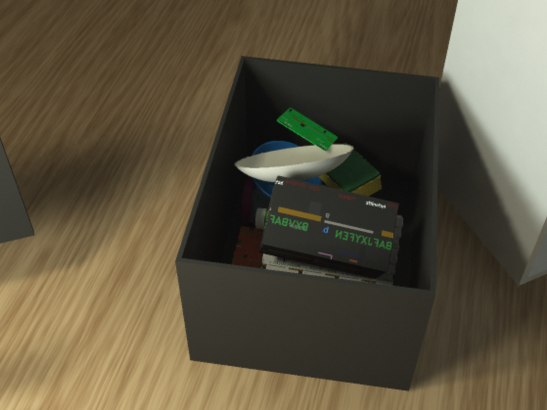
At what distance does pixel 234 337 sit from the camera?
0.97m

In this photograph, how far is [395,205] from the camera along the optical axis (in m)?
0.95

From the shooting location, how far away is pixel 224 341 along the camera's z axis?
98.1 centimetres

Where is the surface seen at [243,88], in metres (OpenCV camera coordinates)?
(-0.046, -0.180, 1.150)

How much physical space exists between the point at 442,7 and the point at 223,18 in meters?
0.48

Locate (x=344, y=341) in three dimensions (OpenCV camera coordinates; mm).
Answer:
(90, 172, 935)

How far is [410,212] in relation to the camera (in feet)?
3.97

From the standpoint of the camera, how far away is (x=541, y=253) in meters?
1.14

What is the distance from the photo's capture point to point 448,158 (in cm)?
118.9

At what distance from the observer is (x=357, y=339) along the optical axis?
0.93 metres

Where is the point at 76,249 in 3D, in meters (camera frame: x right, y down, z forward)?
(-0.303, 0.068, 1.162)

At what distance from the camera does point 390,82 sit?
3.661 feet

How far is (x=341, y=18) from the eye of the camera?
1.59m
